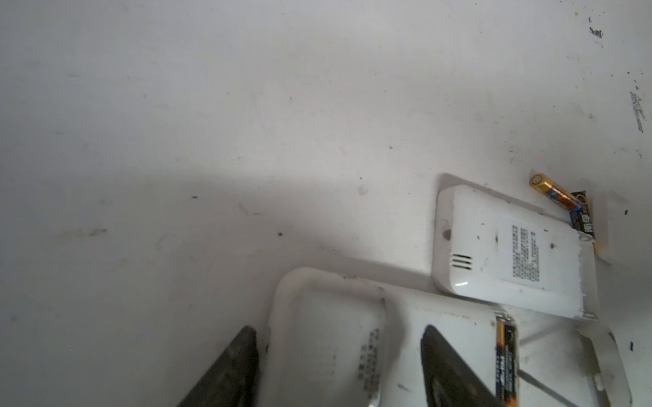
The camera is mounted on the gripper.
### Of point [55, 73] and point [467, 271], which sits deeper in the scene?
The more distant is point [467, 271].

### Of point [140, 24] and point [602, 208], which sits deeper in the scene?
The more distant is point [602, 208].

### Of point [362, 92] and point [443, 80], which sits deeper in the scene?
The more distant is point [443, 80].

